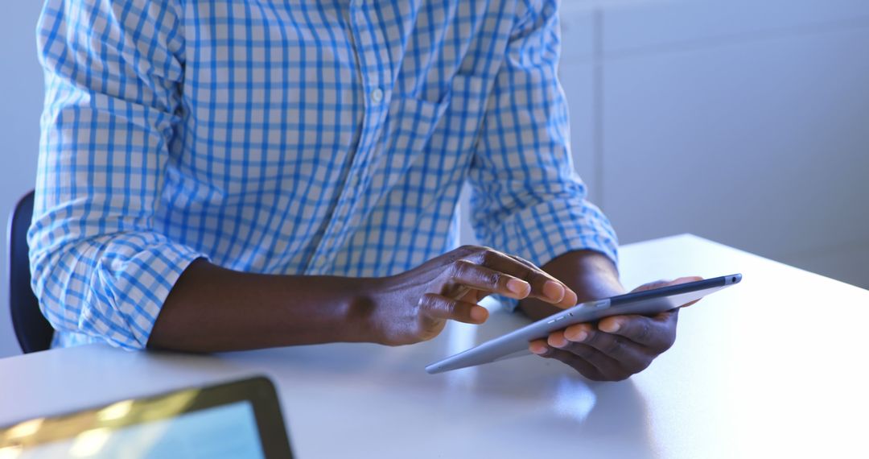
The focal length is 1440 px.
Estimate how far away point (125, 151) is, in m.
1.157
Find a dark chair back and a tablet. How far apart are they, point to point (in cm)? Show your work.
Dark chair back: at (21, 283), depth ≈ 131.8 cm
Tablet: at (582, 316), depth ≈ 99.5 cm
Difference in the image plane ≈ 48.0 cm
Depth difference = 131.8 − 99.5 = 32.3 cm
Total distance = √(difference in the image plane² + depth difference²) = √(48.0² + 32.3²) = 57.9 cm
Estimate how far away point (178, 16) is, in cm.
118.6
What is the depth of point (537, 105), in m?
1.363
